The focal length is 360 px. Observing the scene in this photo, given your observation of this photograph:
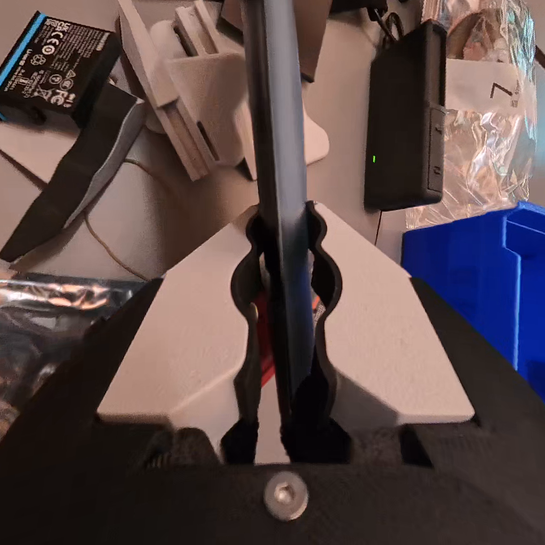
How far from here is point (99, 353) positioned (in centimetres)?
7.7

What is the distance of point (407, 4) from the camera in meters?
0.30

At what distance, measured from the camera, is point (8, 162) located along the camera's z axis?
177 mm

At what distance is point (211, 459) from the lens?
59mm

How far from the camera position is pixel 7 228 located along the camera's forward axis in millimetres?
178

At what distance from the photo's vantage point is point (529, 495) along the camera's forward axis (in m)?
0.05

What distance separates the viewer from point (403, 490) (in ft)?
0.17

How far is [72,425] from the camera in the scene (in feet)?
0.21

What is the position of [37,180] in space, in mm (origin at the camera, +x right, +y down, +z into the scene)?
(-117, -47, 183)

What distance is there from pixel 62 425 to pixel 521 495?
0.07 m

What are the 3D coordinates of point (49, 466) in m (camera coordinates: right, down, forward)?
(-0.034, 0.029, 0.060)

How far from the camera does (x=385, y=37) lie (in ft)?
0.93

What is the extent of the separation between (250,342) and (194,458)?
0.02 metres

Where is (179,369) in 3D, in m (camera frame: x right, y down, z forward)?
(-0.018, 0.018, 0.073)
